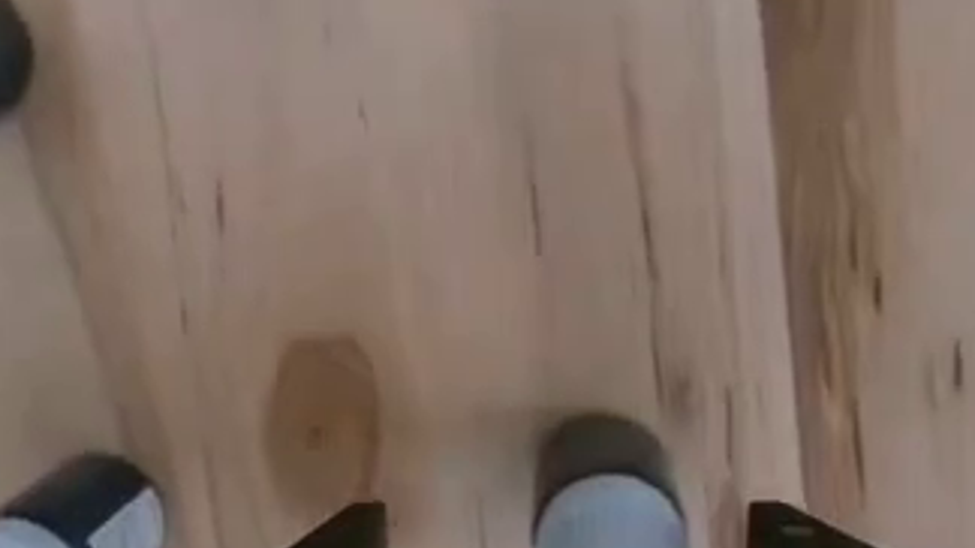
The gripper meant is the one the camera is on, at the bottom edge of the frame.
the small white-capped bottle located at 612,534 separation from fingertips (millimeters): 6
